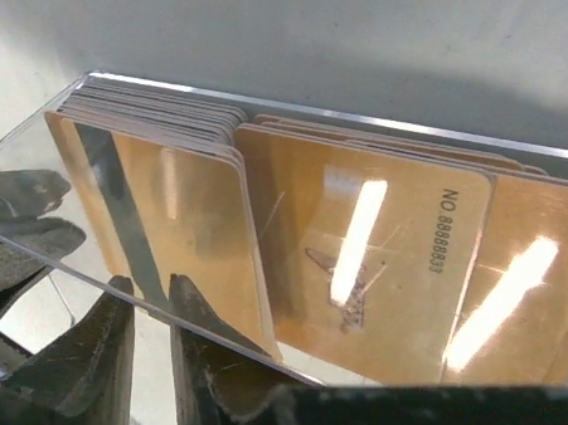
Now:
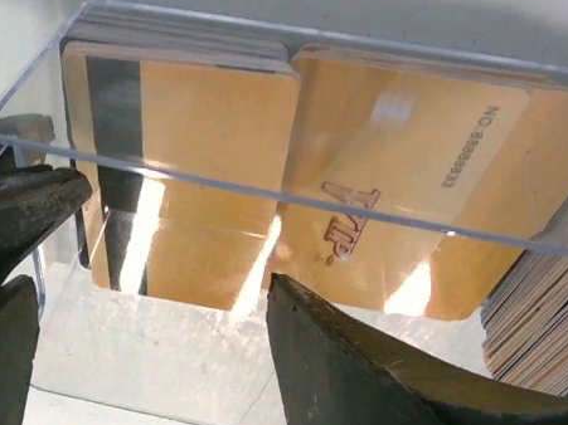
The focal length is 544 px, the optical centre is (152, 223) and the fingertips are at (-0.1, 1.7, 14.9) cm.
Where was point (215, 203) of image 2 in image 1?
[203, 261]
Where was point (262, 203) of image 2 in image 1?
[248, 268]
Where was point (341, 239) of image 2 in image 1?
[346, 308]
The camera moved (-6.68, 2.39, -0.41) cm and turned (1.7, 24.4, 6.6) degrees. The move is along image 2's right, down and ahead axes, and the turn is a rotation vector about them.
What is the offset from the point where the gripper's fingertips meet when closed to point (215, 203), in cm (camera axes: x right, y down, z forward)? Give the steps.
Match in image 1: (203, 261)
Lens distortion: small
With the camera's turn undone = (203, 261) rotated by (-1.7, -24.4, -6.6) degrees = (-30, 287)
Parallax in x = -30 - 215 = -245 px
Pixels from centre = -30 - 152 = -182 px
Depth = (focal length * move right - pixels from centre * move ahead) / parallax = (544 * (-6.68) - (-182) * (-0.41)) / (-245) = (-3633.92 - 74.62) / (-245) = -3708.54 / (-245) = 15.1 cm
Right of the camera = (x - centre x) * depth / focal length = (215 - 152) * 15.1 / 544 = 1.7 cm
Down from the camera = (y - centre y) * depth / focal length = (203 - 223) * 15.1 / 544 = -0.6 cm
From the fingertips = (right, down, depth) - fingertips = (1.7, -0.6, 15.1) - (-0.1, 1.7, 14.9) = (1.8, -2.3, 0.2) cm
Would the fingertips close on that exact spot? no
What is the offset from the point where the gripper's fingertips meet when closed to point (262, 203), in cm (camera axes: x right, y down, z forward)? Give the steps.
Match in image 1: (248, 268)
Lens distortion: small
With the camera's turn undone = (248, 268) rotated by (-1.7, -24.4, -6.6) degrees = (19, 287)
Parallax in x = 19 - 262 = -243 px
Pixels from centre = 19 - 152 = -133 px
Depth = (focal length * move right - pixels from centre * move ahead) / parallax = (544 * (-6.68) - (-133) * (-0.41)) / (-243) = (-3633.92 - 54.53) / (-243) = -3688.45 / (-243) = 15.2 cm
Right of the camera = (x - centre x) * depth / focal length = (262 - 152) * 15.2 / 544 = 3.1 cm
Down from the camera = (y - centre y) * depth / focal length = (203 - 223) * 15.2 / 544 = -0.6 cm
From the fingertips = (right, down, depth) - fingertips = (3.1, -0.6, 15.2) - (-0.1, 1.7, 14.9) = (3.2, -2.3, 0.3) cm
Would the fingertips close on that exact spot? no
